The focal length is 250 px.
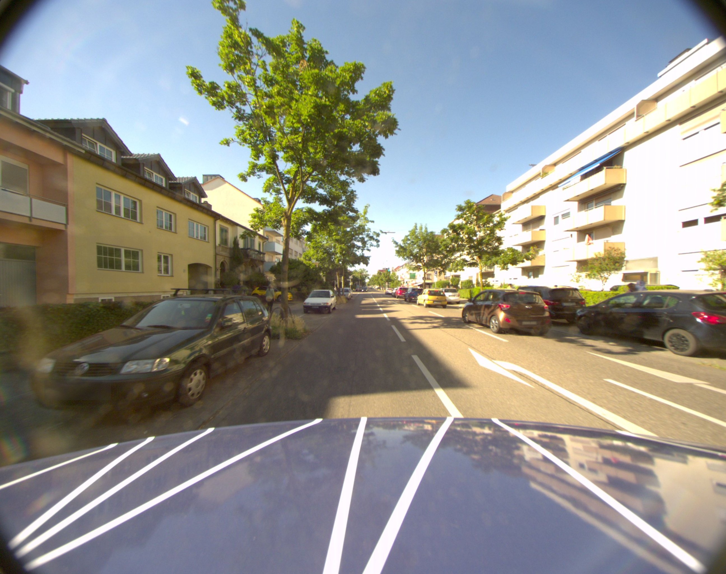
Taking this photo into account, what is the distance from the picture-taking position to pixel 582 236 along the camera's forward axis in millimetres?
22913

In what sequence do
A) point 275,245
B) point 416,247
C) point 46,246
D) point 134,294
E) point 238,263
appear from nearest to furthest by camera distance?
point 46,246 < point 134,294 < point 238,263 < point 416,247 < point 275,245

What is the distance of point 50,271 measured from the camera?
11.6 metres

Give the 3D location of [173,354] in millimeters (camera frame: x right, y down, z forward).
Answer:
(-2448, 822, 3268)

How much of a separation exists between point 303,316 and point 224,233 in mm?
15786

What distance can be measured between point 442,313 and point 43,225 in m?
19.4

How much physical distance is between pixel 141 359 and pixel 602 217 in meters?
26.9

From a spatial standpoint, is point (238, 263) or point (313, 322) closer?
point (313, 322)

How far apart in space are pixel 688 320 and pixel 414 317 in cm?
898

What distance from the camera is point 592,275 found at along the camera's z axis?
14427mm

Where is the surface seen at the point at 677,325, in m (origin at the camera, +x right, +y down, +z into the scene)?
(7.06, 0.81, 5.75)

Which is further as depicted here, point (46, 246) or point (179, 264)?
point (179, 264)

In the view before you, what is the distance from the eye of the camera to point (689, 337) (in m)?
5.54

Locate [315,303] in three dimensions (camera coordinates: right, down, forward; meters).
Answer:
(-2.85, 0.79, 14.75)

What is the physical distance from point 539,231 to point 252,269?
105 ft

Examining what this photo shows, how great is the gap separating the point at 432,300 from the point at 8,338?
18.0 meters

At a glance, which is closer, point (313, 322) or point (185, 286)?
point (313, 322)

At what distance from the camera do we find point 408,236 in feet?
108

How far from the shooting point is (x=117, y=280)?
546 inches

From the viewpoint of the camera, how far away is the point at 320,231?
11.4 meters

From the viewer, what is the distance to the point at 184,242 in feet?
62.1

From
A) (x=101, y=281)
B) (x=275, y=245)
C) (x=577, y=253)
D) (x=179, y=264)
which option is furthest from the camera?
(x=275, y=245)

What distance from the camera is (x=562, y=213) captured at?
25.2 metres
